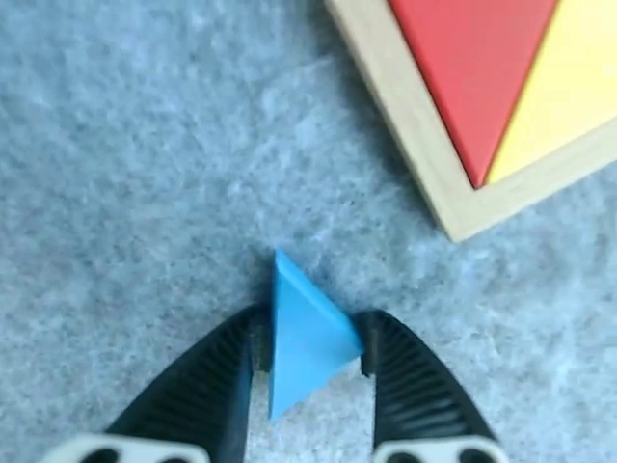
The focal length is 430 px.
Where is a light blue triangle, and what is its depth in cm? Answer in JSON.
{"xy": [318, 340], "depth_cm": 10.8}
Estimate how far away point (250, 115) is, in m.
0.096
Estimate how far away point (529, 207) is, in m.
0.107
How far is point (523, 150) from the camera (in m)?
0.092
